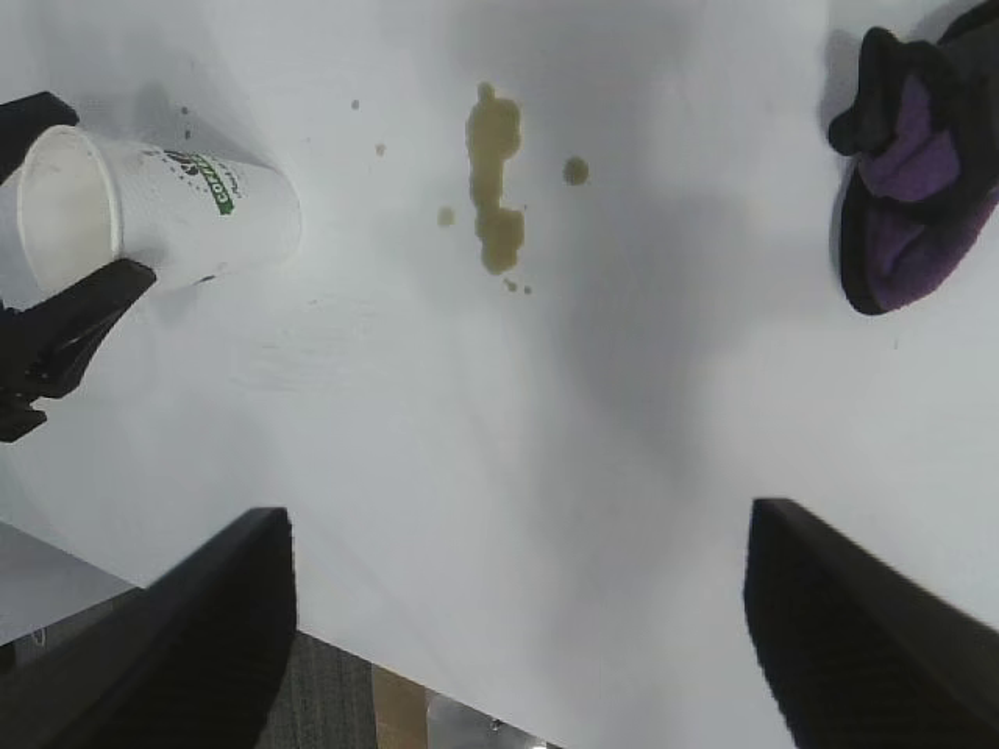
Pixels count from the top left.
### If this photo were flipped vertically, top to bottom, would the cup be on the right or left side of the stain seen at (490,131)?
Left

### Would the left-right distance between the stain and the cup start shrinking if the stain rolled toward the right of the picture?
No

